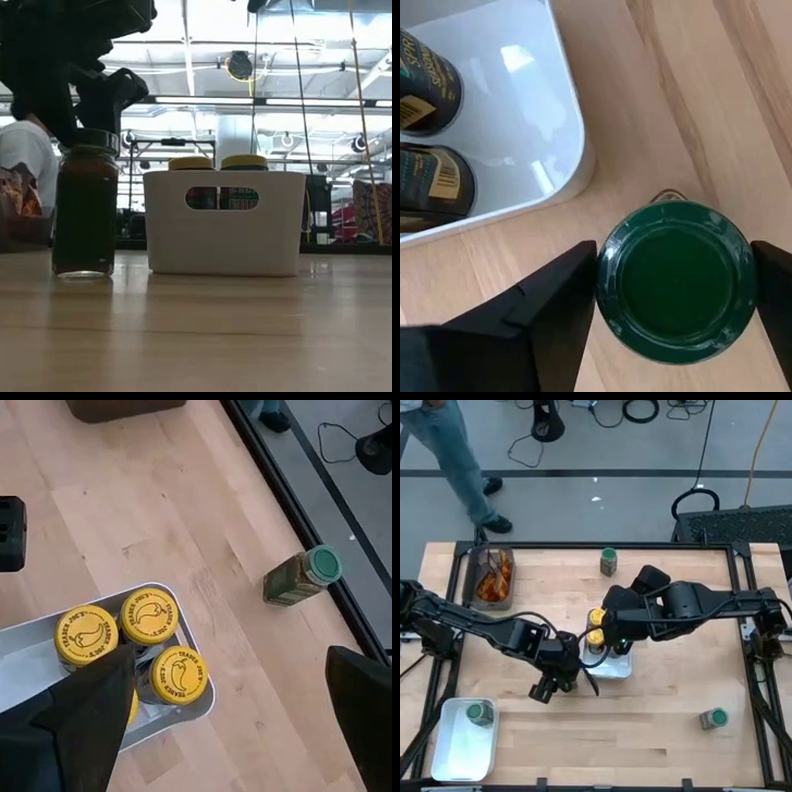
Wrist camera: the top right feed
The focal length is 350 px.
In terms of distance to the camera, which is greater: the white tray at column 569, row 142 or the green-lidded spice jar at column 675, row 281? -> the white tray
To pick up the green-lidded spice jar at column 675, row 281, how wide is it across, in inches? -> 1.7 in
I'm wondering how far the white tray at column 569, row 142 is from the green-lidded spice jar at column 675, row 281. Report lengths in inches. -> 5.2 in
